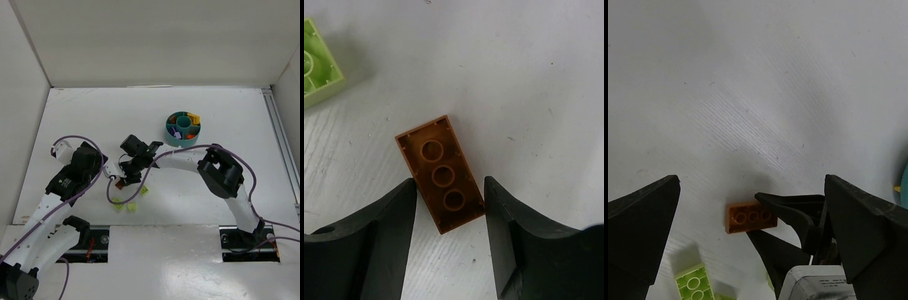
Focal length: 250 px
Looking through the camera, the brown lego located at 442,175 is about 0.142m away.
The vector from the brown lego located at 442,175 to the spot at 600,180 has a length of 0.112m.
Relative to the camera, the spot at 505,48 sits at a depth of 0.149m.
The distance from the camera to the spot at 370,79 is 0.142m.
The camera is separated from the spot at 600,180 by 0.168m.
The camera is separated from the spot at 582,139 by 0.163m.
